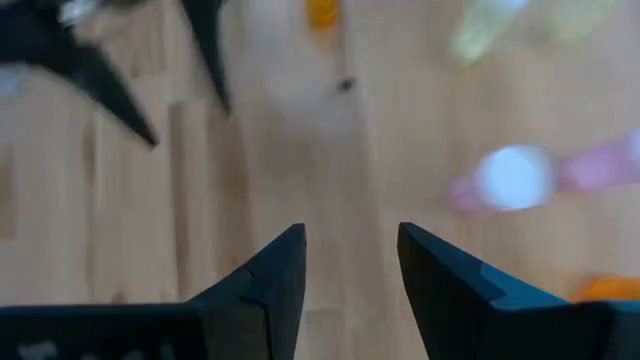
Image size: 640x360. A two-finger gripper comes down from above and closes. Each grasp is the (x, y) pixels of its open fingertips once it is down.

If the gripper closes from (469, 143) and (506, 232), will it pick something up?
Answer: Yes

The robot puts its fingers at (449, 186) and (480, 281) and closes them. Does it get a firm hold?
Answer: No

